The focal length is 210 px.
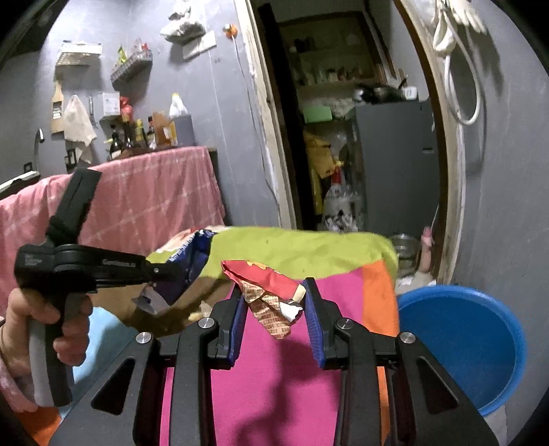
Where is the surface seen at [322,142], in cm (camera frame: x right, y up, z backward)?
(39.4, 68.4, -154.0)

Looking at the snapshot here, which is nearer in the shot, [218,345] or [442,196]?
[218,345]

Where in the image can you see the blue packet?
[187, 264]

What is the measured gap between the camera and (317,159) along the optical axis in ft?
5.115

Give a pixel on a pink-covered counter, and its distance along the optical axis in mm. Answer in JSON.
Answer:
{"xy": [144, 196], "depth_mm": 453}

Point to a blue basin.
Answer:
[459,343]

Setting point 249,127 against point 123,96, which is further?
point 123,96

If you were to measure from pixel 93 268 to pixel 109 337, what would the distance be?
0.152 metres

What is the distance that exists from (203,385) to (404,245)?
110.6 cm

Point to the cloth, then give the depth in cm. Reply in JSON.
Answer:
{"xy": [275, 377], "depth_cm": 13.3}

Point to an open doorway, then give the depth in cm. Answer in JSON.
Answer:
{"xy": [342, 154], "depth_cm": 150.8}

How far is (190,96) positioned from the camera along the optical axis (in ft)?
2.337

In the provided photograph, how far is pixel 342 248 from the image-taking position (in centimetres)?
26.7

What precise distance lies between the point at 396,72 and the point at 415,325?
1784 mm

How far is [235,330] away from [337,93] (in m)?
2.043

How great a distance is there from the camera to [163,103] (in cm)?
75.4

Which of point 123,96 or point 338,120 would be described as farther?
point 338,120

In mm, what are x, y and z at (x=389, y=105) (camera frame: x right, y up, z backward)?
(587, 616, -802)

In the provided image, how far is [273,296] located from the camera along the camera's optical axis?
10.5 cm

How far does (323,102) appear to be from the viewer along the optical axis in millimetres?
1626

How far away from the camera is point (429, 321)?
283 mm

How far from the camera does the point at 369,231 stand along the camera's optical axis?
1.077 m
